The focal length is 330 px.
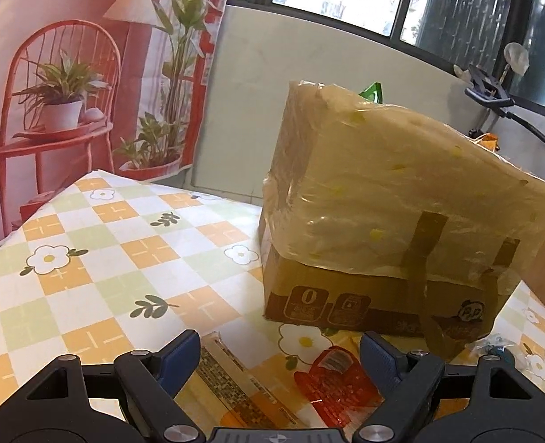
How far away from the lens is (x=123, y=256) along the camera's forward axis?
358mm

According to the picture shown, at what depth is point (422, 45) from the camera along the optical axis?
5.170 ft

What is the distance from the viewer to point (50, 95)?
0.735m

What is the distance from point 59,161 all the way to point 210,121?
90.8 centimetres

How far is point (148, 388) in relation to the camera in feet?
0.238

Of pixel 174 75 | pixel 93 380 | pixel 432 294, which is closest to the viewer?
pixel 93 380

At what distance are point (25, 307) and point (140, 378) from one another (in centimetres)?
26.8

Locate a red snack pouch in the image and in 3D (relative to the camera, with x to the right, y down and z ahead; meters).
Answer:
(339, 381), at (0.058, 0.136, 0.258)

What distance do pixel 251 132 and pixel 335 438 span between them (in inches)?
66.79

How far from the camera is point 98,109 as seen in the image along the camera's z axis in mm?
921

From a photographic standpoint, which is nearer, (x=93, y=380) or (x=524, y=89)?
(x=93, y=380)

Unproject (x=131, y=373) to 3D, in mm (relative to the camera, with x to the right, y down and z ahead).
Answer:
(-40, 41, 80)

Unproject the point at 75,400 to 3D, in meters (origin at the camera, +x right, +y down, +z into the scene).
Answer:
(-0.049, 0.042, 0.061)

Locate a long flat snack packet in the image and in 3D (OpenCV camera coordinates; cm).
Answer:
(236,386), at (-2.6, 11.7, 21.5)

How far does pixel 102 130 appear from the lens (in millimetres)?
973

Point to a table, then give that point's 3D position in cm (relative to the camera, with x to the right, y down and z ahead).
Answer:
(76, 241), at (-24.1, 1.9, 35.8)

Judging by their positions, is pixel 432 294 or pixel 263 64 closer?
pixel 432 294

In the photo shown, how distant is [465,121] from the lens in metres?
1.619

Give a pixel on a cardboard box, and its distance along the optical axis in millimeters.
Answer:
(391, 205), 259 millimeters

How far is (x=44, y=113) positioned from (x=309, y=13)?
4.461ft

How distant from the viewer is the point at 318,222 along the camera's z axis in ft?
0.872
